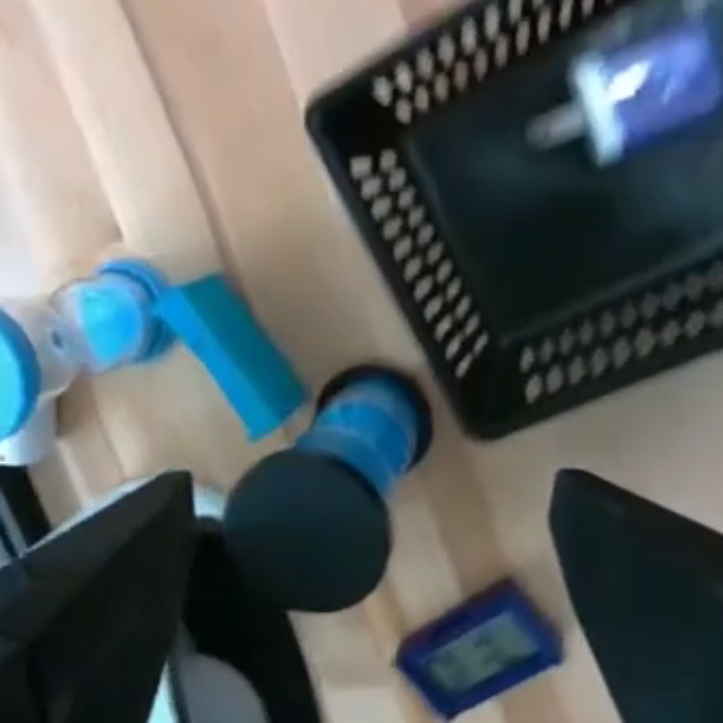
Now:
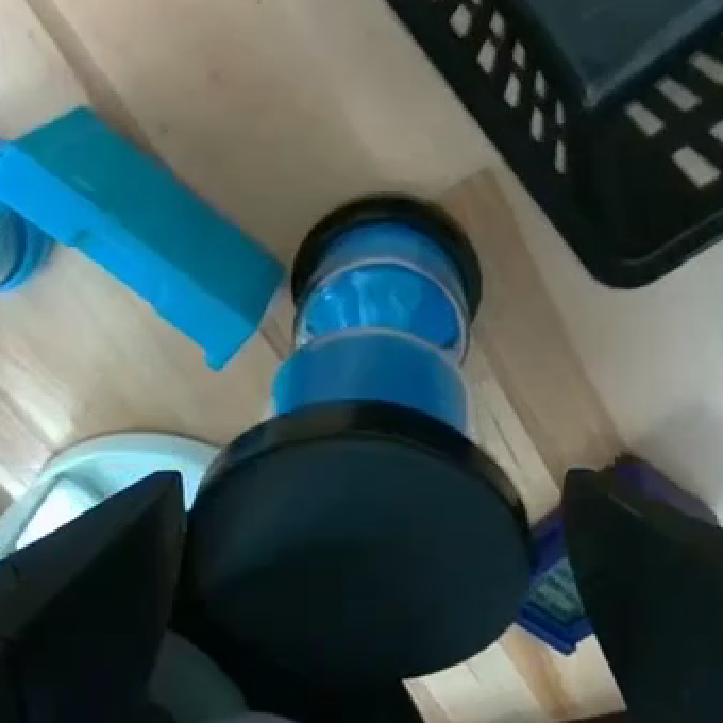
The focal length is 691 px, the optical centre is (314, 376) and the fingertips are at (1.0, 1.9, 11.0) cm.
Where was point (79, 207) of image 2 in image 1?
[201, 328]
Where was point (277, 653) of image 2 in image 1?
[249, 573]
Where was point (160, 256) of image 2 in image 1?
[237, 367]
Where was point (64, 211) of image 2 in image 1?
[192, 328]
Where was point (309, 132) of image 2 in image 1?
[344, 319]
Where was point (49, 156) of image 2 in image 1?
[193, 296]
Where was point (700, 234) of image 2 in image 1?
[521, 422]
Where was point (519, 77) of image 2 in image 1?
[453, 321]
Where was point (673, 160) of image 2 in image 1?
[526, 385]
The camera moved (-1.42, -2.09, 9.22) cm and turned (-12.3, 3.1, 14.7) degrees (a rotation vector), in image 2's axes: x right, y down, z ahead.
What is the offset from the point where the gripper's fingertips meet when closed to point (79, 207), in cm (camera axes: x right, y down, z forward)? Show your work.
Match in image 1: (201, 328)
Lens distortion: small
Corrected for the turn = (201, 328) rotated by (12.3, -3.1, -14.7) degrees = (129, 212)
Shift in x = 129 - 79 = 50 px
Pixels from centre = 129 - 314 = -185 px
Depth = (focal length * move right - pixels from centre * move ahead) / shift = (691 * (-1.42) - (-185) * 9.22) / 50 = (-981.22 - (-1705.7)) / 50 = 724.48 / 50 = 14.5 cm
Right of the camera = (x - centre x) * depth / focal length = (79 - 314) * 14.5 / 691 = -4.9 cm
Down from the camera = (y - centre y) * depth / focal length = (207 - 376) * 14.5 / 691 = -3.5 cm
Offset = (right, down, depth) - fingertips = (-4.9, -3.5, 14.5) - (1.0, 1.9, 11.0) = (-5.9, -5.4, 3.5) cm
Between the fingers? no
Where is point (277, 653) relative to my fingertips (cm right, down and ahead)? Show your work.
Match in image 1: (249, 573)
Lens distortion: small
Corrected for the turn = (249, 573) rotated by (12.3, -3.1, -14.7) degrees = (247, 436)
Shift in y = 436 - 653 = -217 px
Pixels from centre = 436 - 376 = 60 px
Depth = (focal length * move down - pixels from centre * move ahead) / shift = (691 * (-2.09) - 60 * 9.22) / (-217) = (-1444.19 - 553.2) / (-217) = -1997.39 / (-217) = 9.2 cm
Right of the camera = (x - centre x) * depth / focal length = (277 - 314) * 9.2 / 691 = -0.5 cm
Down from the camera = (y - centre y) * depth / focal length = (653 - 376) * 9.2 / 691 = 3.7 cm
Offset = (right, down, depth) - fingertips = (-0.5, 3.7, 9.2) - (1.0, 1.9, 11.0) = (-1.5, 1.8, -1.8) cm
Between the fingers? maybe
